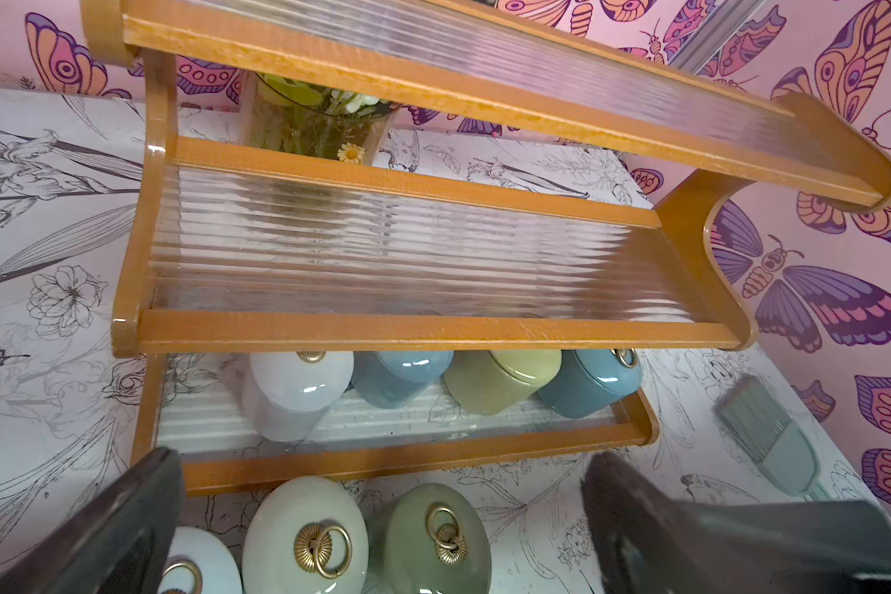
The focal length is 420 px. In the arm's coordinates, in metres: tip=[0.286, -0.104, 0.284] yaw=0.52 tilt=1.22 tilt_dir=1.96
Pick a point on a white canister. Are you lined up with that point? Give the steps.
White canister: at (304, 558)
Going straight down, the gripper lands at: (274, 567)
Error right in the image ~ 0.015 m
Error up in the image ~ 0.004 m
Image right, in the arm's axes = (cos(yaw), sin(yaw)) = (cos(0.52), sin(0.52)) = (0.868, 0.497)
Image up, in the arm's axes = (-sin(yaw), cos(yaw)) = (-0.497, 0.868)
Move = error right * image right + error up * image up = 0.015 * (0.868, 0.497) + 0.004 * (-0.497, 0.868) = (0.011, 0.011) m
Goal = tip + move = (0.286, -0.104) + (0.011, 0.011) = (0.297, -0.093) m
Length of the move = sqrt(0.011**2 + 0.011**2) = 0.016 m
Lined up (within 0.02 m)? 0.016 < 0.02, so yes
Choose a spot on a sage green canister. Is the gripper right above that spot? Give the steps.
Sage green canister: at (427, 537)
Going straight down, the gripper lands at: (274, 567)
Error right in the image ~ 0.091 m
Error up in the image ~ 0.017 m
Image right, in the arm's axes = (cos(yaw), sin(yaw)) = (cos(0.52), sin(0.52)) = (0.868, 0.497)
Image up, in the arm's axes = (-sin(yaw), cos(yaw)) = (-0.497, 0.868)
Move = error right * image right + error up * image up = 0.091 * (0.868, 0.497) + 0.017 * (-0.497, 0.868) = (0.071, 0.060) m
Goal = tip + move = (0.286, -0.104) + (0.071, 0.060) = (0.357, -0.044) m
Length of the move = sqrt(0.071**2 + 0.060**2) = 0.093 m
Lined up (within 0.02 m)? 0.093 >= 0.02, so no
